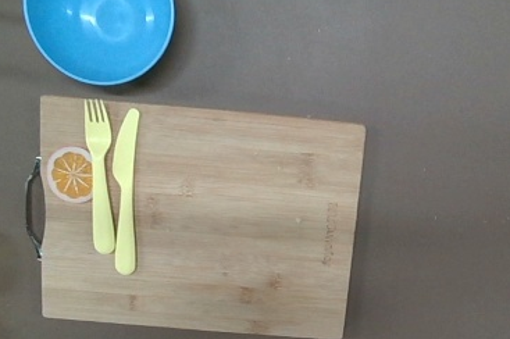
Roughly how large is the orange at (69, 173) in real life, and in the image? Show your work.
Physical span ~ 5.4 cm
Opposite edges: (69, 147), (69, 200)
Span in pixels = 200 - 147 = 53 px
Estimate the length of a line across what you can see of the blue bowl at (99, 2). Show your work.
Physical span ~ 13.3 cm
Opposite edges: (24, 6), (173, 6)
Span in pixels = 173 - 24 = 149 px
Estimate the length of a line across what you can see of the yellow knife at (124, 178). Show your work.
Physical span ~ 16.9 cm
Opposite edges: (122, 274), (127, 113)
Span in pixels = sqrt((127 - 122)**2 + (274 - 113)**2) = 161 px
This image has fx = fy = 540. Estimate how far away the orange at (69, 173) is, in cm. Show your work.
Depth = focal length * physical span / span in pixels = 540 * 5.4 / 53 = 55.0 cm
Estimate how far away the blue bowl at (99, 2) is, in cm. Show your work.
Depth = focal length * physical span / span in pixels = 540 * 13.3 / 149 = 48.2 cm
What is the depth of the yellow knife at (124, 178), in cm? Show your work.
Depth = focal length * physical span / span in pixels = 540 * 16.9 / 161 = 56.7 cm
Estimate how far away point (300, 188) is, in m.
0.564
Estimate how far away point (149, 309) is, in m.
0.585
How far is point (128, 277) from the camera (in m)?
0.577
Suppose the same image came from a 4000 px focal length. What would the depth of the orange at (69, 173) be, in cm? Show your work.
Depth = focal length * physical span / span in pixels = 4000 * 5.4 / 53 = 407.5 cm
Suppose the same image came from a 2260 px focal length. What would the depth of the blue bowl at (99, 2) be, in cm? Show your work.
Depth = focal length * physical span / span in pixels = 2260 * 13.3 / 149 = 201.7 cm
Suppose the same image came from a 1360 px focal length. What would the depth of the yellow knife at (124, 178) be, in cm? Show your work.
Depth = focal length * physical span / span in pixels = 1360 * 16.9 / 161 = 142.8 cm
